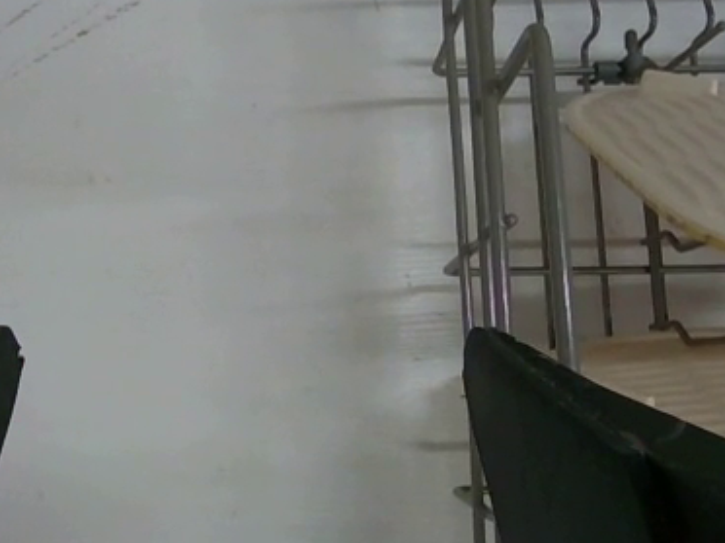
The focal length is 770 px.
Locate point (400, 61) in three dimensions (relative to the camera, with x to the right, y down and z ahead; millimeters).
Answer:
(21, -123, 448)

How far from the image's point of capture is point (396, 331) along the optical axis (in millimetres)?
423

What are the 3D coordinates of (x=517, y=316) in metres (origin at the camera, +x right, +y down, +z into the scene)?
(0.084, 0.024, 0.429)

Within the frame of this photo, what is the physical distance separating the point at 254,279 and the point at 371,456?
0.115 metres

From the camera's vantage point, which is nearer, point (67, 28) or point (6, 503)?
point (6, 503)

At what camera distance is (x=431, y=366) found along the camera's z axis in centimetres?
42.2

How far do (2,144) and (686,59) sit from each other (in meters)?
0.379

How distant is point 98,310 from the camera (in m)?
0.410

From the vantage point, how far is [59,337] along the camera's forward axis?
406 mm

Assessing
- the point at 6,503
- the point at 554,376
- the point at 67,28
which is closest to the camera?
the point at 554,376

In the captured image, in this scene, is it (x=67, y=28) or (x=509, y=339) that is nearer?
(x=509, y=339)

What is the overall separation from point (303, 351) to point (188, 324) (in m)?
0.065

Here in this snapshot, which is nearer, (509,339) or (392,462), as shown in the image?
(509,339)

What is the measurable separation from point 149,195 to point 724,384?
0.983 ft

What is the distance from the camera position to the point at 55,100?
426 millimetres

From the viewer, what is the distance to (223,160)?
0.429m

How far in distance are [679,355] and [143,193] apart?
0.286 meters

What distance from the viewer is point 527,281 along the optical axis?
0.434m

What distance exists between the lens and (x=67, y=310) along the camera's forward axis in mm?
408

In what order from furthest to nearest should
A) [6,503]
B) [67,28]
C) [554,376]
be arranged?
[67,28] → [6,503] → [554,376]

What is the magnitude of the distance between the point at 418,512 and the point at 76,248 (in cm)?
23.6

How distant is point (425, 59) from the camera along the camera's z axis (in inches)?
17.70

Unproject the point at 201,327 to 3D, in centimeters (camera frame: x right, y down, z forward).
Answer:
(-8.9, 3.1, 41.3)
